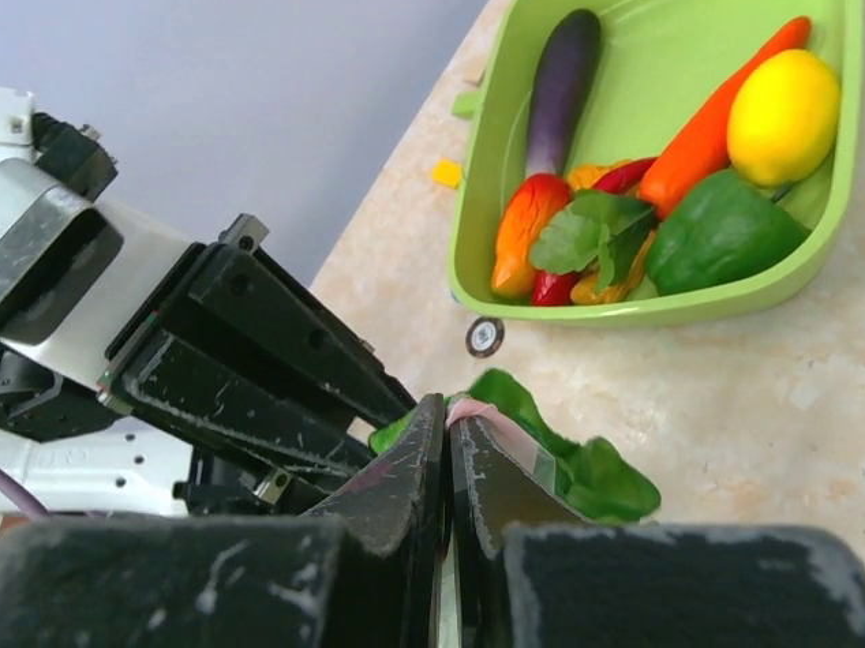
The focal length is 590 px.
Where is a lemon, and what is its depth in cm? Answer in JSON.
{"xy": [782, 118], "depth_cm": 35.3}
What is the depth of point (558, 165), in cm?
51.4
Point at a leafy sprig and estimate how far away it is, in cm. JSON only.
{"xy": [598, 229], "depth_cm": 40.6}
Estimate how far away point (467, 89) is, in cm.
67.5
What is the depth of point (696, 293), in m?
0.327
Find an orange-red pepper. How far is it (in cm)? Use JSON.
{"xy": [521, 231], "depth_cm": 46.6}
